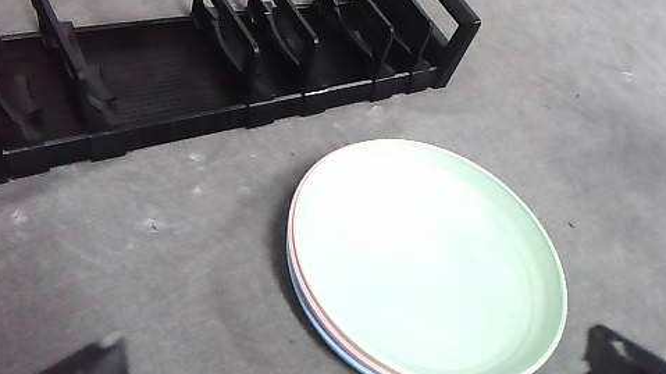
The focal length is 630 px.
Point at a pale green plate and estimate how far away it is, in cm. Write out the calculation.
Position in the image: (433, 271)
Edge pixels: (297, 190), (557, 337)
Span in pixels = sqrt((557 - 297)^2 + (337 - 190)^2) = 299 px
Actual span: about 20.5 cm
Distance from the camera = focal length * actual span / span in pixels = 630 * 20.5 / 299 = 43.2 cm
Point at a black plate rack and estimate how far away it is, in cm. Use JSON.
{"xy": [59, 95], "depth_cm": 45.3}
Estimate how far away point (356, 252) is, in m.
0.456
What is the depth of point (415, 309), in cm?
44.4
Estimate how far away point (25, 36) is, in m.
0.461
